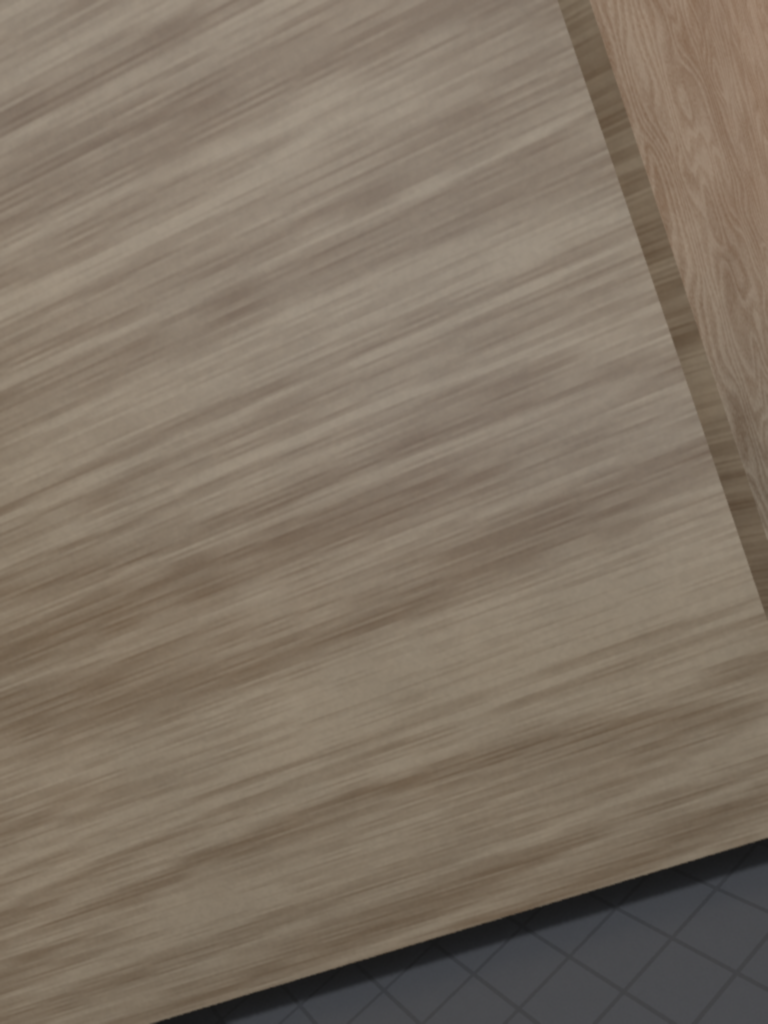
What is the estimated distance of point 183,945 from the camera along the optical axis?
0.127m

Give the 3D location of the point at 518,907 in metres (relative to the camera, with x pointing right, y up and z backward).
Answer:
(0.019, -0.055, -0.121)

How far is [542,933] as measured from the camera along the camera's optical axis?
0.401 feet

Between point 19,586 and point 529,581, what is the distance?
65mm

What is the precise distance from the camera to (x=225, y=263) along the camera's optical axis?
3.89 inches

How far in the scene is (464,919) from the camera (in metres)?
0.123

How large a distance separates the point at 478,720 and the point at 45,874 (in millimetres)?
67

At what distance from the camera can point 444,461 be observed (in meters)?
0.104

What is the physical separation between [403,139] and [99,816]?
0.097 m

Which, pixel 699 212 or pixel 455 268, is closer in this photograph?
pixel 455 268

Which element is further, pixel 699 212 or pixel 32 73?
pixel 699 212

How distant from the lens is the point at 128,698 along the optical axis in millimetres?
116

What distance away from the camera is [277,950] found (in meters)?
0.126

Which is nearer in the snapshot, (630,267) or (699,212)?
(630,267)

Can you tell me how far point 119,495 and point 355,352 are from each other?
0.034 meters

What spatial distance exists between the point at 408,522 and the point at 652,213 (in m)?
0.048

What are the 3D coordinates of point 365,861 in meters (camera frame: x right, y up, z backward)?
(-0.003, -0.048, -0.121)

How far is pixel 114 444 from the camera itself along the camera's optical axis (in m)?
0.106

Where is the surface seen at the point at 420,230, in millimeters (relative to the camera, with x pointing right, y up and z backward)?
(4, 31, -96)

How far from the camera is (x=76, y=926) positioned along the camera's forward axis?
127 mm

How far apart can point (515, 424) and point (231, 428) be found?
34 millimetres
